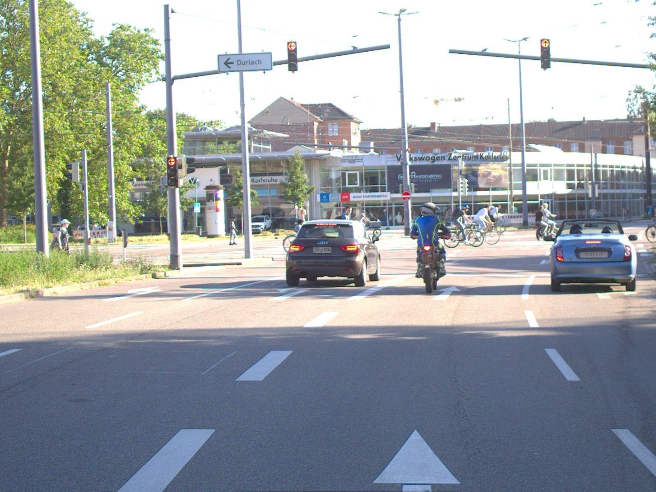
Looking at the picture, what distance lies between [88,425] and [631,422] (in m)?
4.08

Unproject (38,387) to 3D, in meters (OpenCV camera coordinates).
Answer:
(-2.62, 1.27, 12.75)

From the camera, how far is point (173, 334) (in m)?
18.3

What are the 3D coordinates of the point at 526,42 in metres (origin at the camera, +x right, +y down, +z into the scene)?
(5.42, -5.53, 38.31)

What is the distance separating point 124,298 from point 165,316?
426cm

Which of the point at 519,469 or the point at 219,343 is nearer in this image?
the point at 519,469

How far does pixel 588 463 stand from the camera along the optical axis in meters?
8.83

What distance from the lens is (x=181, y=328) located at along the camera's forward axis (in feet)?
62.2

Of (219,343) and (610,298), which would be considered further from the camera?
(610,298)

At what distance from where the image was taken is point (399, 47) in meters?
38.4

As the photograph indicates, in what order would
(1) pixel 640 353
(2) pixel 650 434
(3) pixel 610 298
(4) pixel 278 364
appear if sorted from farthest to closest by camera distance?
(3) pixel 610 298 → (1) pixel 640 353 → (4) pixel 278 364 → (2) pixel 650 434

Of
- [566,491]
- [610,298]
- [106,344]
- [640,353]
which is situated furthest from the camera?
[610,298]

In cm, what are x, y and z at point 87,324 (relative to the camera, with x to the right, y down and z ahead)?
(-336, 110, 1967)

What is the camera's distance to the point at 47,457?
357 inches

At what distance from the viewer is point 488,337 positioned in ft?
58.0

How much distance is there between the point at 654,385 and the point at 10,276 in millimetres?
18844

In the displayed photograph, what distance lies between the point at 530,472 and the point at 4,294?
17.8 m

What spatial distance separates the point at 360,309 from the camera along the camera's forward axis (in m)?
22.8

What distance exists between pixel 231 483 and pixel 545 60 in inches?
1236

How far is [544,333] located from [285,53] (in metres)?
21.5

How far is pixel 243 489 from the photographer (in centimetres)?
810

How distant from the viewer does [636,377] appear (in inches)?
525

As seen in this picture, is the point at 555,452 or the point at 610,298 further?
the point at 610,298
